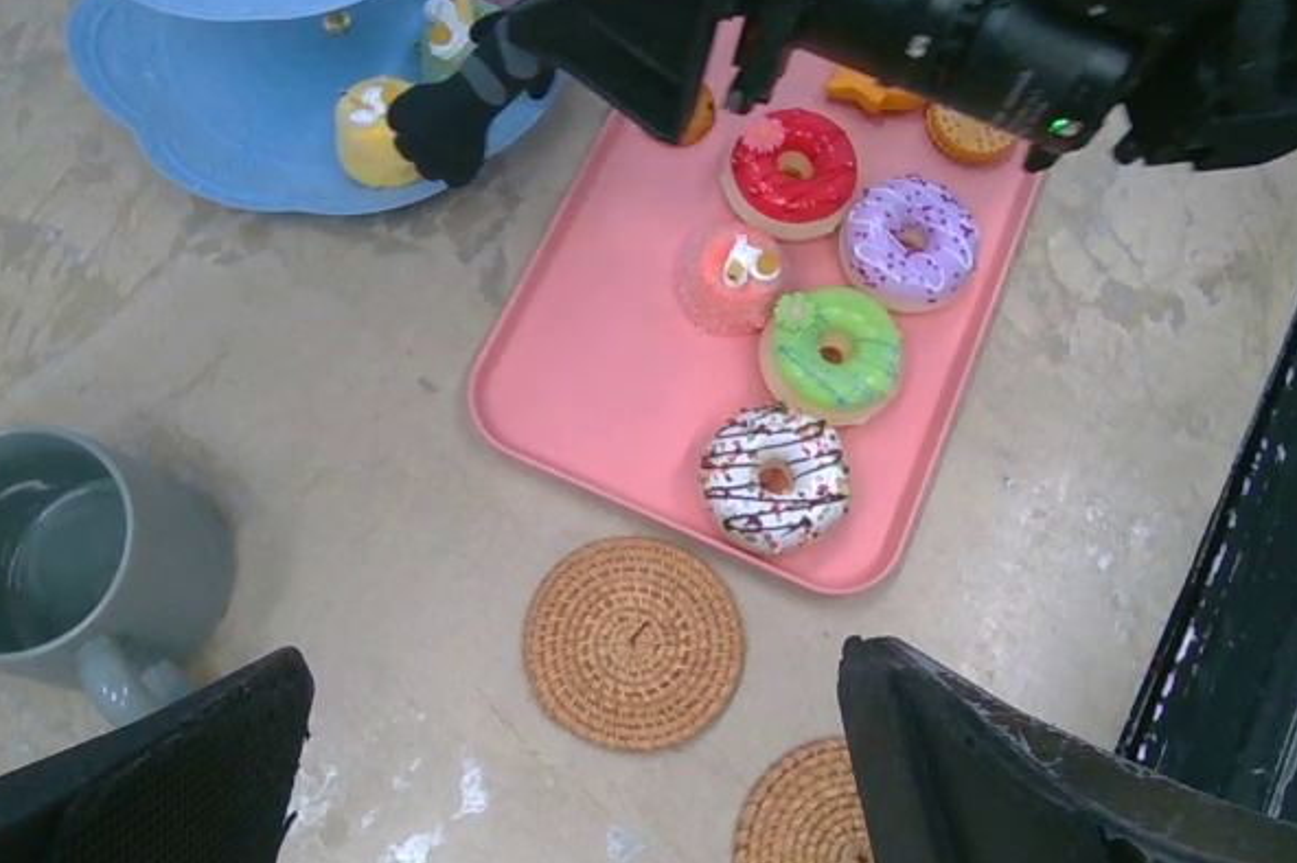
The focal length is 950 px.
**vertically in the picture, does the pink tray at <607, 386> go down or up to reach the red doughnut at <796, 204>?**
up

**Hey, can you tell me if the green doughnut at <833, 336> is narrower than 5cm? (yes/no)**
no

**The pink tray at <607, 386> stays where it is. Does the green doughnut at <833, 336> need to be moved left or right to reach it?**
left

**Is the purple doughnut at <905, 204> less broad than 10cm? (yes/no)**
yes

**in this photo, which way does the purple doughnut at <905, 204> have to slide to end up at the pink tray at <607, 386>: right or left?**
left

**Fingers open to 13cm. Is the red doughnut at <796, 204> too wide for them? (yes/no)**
no

